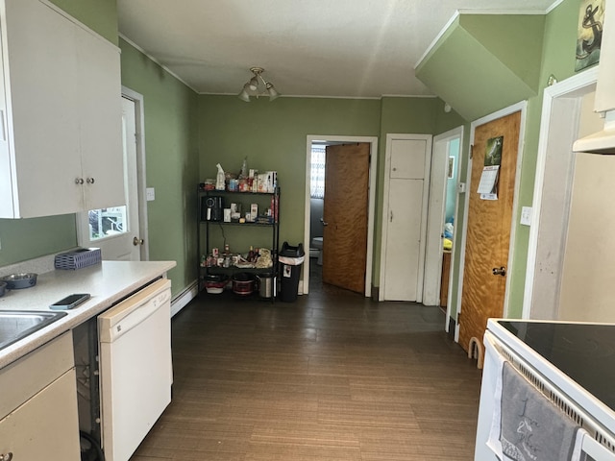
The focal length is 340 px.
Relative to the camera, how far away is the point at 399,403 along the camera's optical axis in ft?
7.44

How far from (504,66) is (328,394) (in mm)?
2442

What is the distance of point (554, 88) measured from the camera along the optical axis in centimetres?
199

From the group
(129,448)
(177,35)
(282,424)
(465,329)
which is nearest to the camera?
(129,448)

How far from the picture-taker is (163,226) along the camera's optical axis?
3410 millimetres

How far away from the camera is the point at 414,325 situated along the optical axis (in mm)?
3602

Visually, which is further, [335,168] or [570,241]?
[335,168]

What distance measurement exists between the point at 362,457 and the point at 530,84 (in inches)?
95.3

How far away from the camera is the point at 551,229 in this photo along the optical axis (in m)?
2.09

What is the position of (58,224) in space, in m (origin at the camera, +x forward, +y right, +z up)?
(1.97, -1.44, 0.04)

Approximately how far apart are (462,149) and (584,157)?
1.17 meters

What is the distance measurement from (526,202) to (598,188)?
43 cm

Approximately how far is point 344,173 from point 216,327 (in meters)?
2.53

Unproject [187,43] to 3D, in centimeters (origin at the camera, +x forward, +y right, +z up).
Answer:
(271, -95, 148)

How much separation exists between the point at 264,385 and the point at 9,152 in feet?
6.48

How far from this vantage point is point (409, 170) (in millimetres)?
4117

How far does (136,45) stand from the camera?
2.78 meters

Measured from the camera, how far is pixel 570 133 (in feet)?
6.62

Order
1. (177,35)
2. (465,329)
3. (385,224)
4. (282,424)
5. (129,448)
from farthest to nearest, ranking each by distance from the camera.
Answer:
(385,224) → (465,329) → (177,35) → (282,424) → (129,448)

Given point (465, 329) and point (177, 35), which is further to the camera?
point (465, 329)

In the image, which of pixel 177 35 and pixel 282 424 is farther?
pixel 177 35

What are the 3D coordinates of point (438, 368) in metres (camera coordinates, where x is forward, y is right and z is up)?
(2.74, 1.05, -1.10)

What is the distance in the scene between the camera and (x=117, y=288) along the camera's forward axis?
62.9 inches
